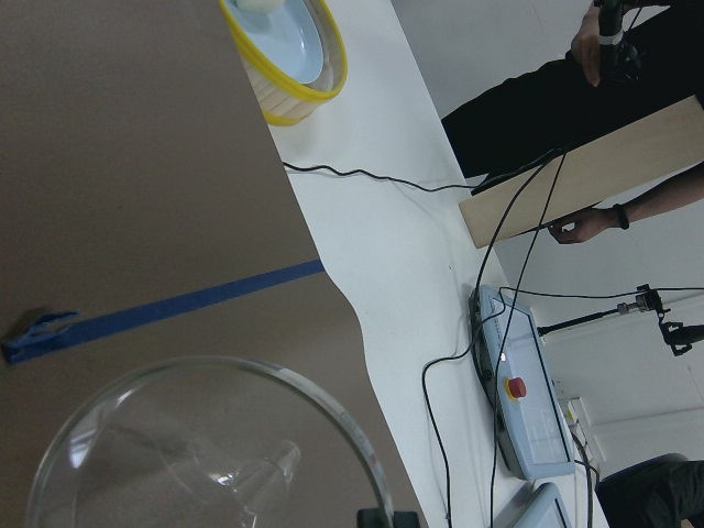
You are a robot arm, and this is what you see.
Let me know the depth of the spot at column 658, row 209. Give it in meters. 1.290 m
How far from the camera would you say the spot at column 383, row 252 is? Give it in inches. 26.5 in
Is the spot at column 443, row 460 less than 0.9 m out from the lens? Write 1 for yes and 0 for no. 1
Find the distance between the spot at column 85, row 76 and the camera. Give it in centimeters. 28.1 cm
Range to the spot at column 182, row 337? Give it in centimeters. 27.1 cm
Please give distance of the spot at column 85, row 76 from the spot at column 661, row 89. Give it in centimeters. 107.5 cm
